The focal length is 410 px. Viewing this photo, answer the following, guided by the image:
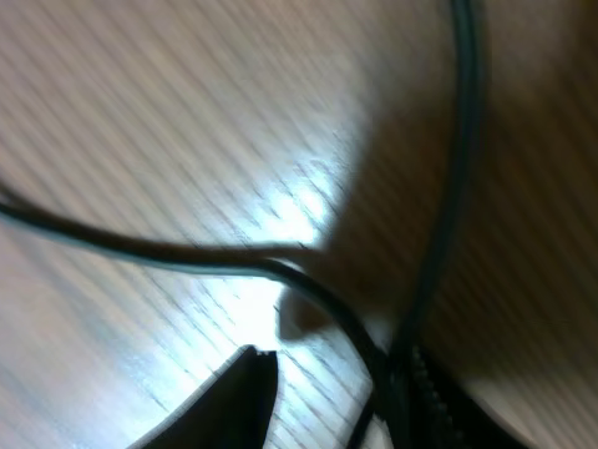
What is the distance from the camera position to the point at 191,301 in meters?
0.11

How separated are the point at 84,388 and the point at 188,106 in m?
0.10

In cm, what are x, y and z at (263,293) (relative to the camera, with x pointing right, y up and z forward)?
(-0.9, -1.7, 10.2)

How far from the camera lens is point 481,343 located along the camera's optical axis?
8.7 cm

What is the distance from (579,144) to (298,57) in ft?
0.18

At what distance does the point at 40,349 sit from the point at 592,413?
15.8 centimetres

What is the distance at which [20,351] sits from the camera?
0.14m

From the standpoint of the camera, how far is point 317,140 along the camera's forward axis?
0.09 metres

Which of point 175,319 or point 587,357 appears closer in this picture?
point 587,357

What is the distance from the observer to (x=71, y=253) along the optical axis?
0.389 feet

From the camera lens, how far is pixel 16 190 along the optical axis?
0.384 feet

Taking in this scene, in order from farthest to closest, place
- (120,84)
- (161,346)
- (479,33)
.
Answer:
(161,346) → (120,84) → (479,33)

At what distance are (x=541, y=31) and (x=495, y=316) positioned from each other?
0.06 m

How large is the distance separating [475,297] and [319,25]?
0.06m

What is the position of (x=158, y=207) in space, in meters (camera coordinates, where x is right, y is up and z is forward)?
(-0.034, 0.004, 0.104)

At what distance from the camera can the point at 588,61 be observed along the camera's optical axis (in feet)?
0.21

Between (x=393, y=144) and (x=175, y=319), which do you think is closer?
(x=393, y=144)

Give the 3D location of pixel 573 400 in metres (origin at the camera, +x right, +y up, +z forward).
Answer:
(0.061, -0.040, 0.085)

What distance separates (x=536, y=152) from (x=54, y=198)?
11.7cm

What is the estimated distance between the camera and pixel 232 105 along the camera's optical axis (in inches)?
3.49

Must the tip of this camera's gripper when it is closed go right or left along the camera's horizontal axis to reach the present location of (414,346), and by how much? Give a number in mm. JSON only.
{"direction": "right", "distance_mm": 18}

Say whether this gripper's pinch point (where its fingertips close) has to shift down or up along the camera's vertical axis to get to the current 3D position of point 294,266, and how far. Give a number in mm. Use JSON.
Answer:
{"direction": "up", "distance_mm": 24}

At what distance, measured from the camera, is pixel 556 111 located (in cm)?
6.9

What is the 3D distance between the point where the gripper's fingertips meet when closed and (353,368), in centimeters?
0.8

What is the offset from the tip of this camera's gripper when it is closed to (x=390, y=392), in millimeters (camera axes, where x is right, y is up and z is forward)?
(15, -7, 2)

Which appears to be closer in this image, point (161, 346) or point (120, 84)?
point (120, 84)

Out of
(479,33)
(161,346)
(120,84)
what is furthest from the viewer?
(161,346)
